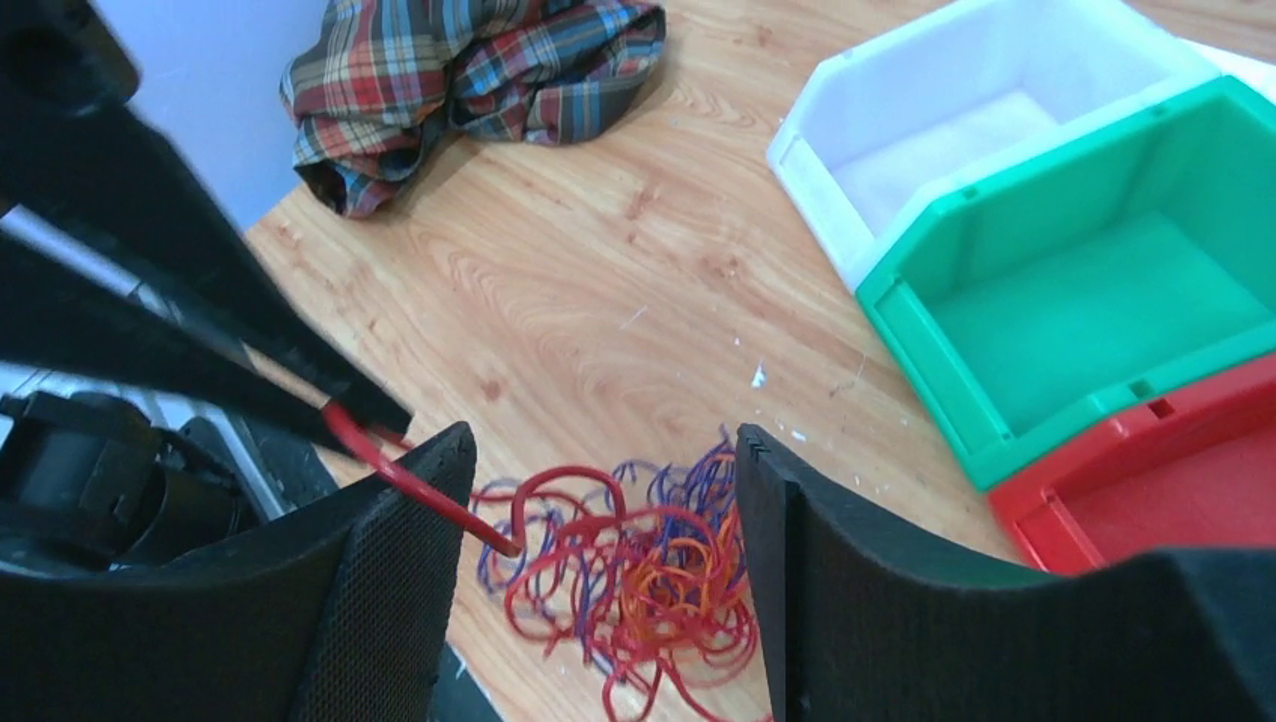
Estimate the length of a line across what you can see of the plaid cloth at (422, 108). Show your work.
True size ≈ 26.4 cm
Endpoints: (286, 108), (628, 108)
Size in pixels = 628 - 286 = 342 px
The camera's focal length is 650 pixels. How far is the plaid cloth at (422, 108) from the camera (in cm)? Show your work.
Distance from the camera = focal length · true size / size in pixels = 650 · 26.4 / 342 = 50.2 cm
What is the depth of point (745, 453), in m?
0.136
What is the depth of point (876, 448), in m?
0.335
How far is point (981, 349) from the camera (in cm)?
34.0
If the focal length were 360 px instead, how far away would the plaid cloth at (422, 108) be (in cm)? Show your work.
Distance from the camera = focal length · true size / size in pixels = 360 · 26.4 / 342 = 27.8 cm
